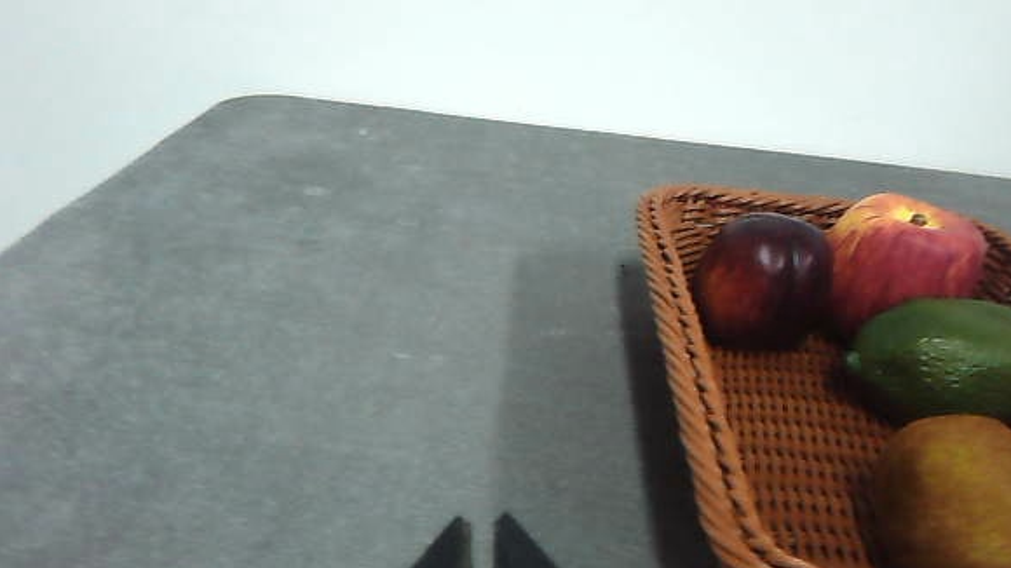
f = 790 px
distance between the dark purple fruit @ (762, 274) and the green fruit @ (943, 356)	3.1 inches
the dark purple fruit @ (762, 274) aperture needed	2.4 inches
greater camera distance (the wicker basket, the green fruit @ (943, 356))	The green fruit
